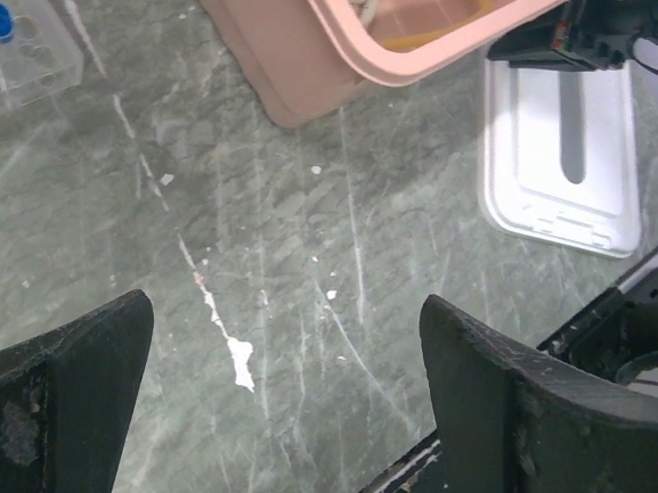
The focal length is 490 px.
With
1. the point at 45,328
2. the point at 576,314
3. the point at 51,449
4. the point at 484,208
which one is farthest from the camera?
the point at 576,314

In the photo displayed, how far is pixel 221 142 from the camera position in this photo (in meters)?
0.342

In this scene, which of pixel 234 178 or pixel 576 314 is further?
pixel 576 314

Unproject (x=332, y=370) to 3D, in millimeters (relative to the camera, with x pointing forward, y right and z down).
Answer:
(356, 2, 90)

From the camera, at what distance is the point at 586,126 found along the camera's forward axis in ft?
1.706

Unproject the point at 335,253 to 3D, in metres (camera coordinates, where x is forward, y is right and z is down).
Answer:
(0.372, 0.005, 0.005)

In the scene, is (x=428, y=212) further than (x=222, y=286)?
Yes

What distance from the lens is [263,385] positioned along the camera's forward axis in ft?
1.082

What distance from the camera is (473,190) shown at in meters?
0.450

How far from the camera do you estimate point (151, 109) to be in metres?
0.322

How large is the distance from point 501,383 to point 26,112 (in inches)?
12.16

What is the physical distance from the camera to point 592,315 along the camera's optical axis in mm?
495

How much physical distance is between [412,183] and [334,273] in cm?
10.9

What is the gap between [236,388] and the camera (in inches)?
12.64

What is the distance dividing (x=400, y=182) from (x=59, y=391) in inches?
13.71

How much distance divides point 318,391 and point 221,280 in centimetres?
10.4

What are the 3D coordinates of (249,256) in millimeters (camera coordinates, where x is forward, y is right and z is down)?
(339, -56, 7)

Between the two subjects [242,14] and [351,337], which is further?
[351,337]

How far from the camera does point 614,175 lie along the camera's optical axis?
52.9 cm

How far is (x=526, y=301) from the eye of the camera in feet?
1.503

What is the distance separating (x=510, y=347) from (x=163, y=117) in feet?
0.947

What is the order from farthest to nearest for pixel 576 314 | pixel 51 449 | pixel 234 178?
pixel 576 314 > pixel 234 178 > pixel 51 449

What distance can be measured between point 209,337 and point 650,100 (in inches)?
23.87
